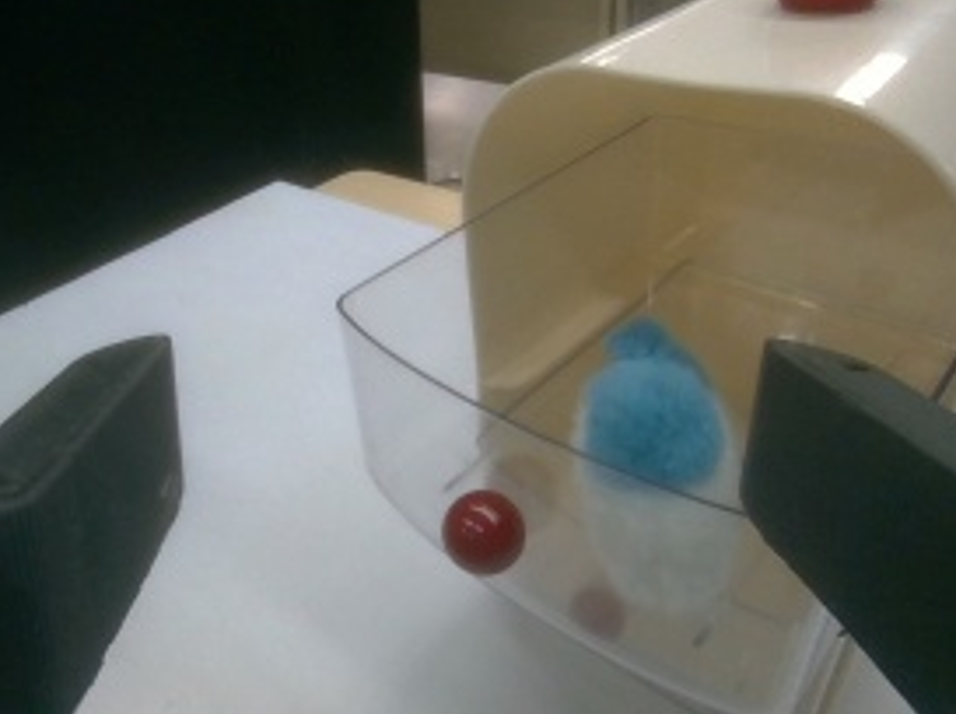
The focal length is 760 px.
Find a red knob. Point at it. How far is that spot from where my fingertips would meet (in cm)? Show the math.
Where the fingertips would meet: at (451, 369), depth ≈ 11.2 cm
Red knob: at (485, 533), depth ≈ 15.4 cm
Ahead = object depth − fingertip depth = 15.4 − 11.2 = 4.2 cm
Right of the fingertips ≈ 1.0 cm
Down from the fingertips ≈ 3.6 cm
Distance = √(ahead² + right² + down²) = √(4.2² + 1.0² + 3.6²) = 5.6 cm
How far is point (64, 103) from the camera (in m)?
0.87
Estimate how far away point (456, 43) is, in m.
2.02
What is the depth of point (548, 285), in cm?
25.9
